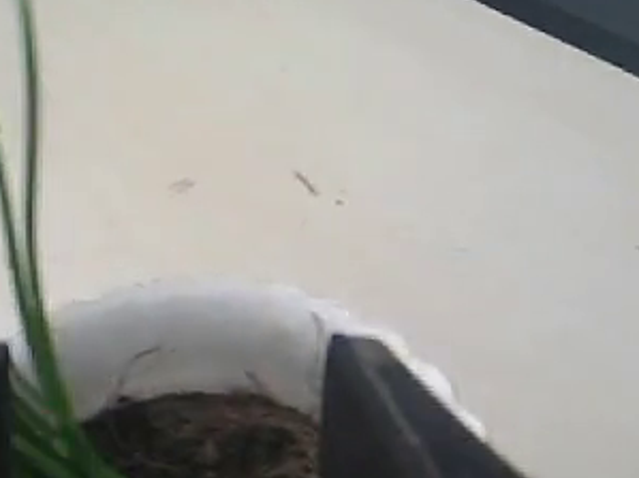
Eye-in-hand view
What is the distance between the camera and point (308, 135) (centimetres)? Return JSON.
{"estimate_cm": 47}
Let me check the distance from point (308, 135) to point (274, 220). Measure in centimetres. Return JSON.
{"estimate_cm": 6}
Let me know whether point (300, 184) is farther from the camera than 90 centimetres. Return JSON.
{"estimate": false}
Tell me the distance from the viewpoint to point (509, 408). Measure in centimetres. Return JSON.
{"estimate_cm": 36}
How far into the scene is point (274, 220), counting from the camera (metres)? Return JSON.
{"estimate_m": 0.42}
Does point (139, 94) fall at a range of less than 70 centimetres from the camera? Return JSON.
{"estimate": true}
